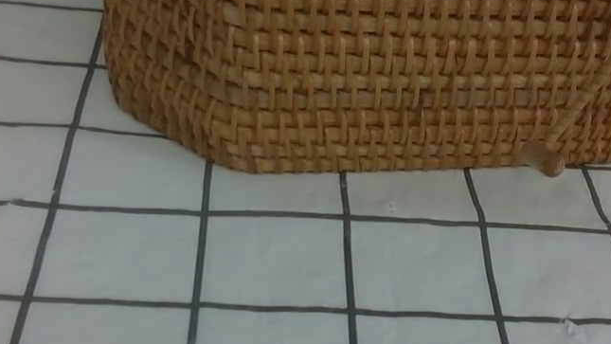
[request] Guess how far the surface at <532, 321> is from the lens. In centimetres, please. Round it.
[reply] 26 cm
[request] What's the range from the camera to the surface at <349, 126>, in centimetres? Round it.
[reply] 29 cm
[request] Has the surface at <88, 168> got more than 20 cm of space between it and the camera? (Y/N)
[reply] Y
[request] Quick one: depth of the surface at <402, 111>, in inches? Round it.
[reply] 11 in
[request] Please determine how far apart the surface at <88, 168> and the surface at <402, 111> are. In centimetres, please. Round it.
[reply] 11 cm
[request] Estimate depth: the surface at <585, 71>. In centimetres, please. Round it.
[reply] 29 cm
